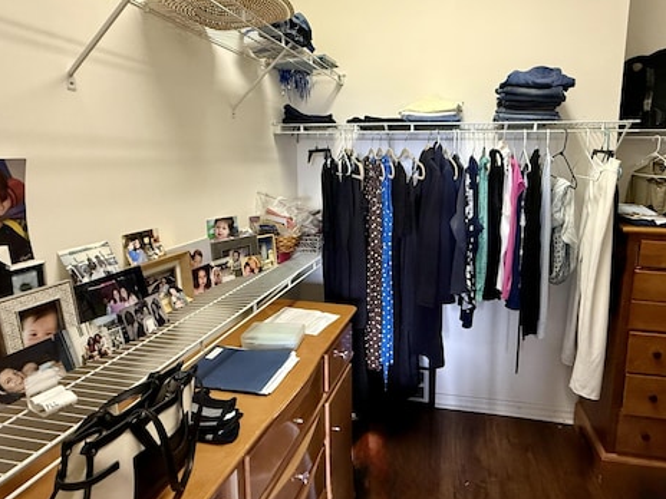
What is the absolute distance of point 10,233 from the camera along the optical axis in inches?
35.3

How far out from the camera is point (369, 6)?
6.69ft

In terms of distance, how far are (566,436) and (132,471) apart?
7.39 ft

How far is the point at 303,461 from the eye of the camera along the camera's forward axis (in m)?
1.14

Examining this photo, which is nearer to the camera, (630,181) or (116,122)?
(116,122)

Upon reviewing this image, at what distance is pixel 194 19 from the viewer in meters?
1.25

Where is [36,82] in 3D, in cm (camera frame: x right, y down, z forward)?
(-64, -37, 93)

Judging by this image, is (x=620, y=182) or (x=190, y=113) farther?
(x=620, y=182)

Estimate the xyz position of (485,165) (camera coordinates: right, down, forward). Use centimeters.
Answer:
(70, -39, 170)

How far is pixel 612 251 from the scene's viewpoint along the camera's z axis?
5.41ft

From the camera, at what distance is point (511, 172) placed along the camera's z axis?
65.0 inches

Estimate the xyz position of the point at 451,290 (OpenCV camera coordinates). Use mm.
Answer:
(539, 178, 1734)

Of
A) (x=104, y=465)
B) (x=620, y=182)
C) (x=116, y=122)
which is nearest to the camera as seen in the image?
(x=104, y=465)

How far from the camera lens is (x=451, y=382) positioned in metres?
2.37

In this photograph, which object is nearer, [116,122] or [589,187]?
[116,122]

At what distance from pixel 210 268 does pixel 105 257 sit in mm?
402

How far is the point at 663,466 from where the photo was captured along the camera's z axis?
171 cm

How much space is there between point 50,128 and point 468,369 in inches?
87.1

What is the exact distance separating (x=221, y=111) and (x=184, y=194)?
41cm

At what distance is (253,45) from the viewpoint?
5.44 feet

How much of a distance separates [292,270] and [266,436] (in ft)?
2.64

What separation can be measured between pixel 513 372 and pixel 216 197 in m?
1.87

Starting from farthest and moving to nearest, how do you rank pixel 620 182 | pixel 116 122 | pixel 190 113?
pixel 620 182 → pixel 190 113 → pixel 116 122
